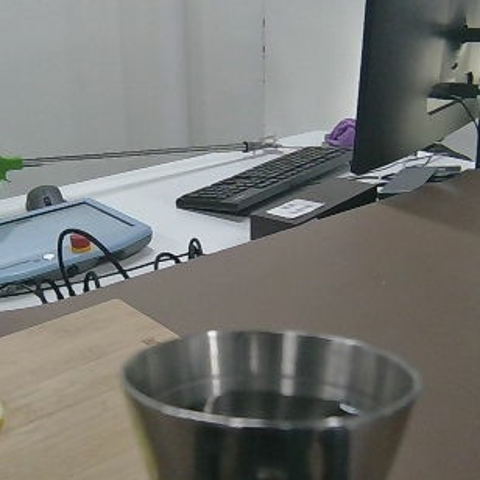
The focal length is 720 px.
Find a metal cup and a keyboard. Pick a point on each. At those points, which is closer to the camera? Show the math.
Metal cup: at (271, 429), depth ~ 15.2 cm
Keyboard: at (234, 195), depth ~ 125.2 cm
Comparison: 15.2 < 125.2
Closer to the camera: metal cup
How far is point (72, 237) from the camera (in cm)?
101.6
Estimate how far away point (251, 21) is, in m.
2.393
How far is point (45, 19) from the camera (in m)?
2.657
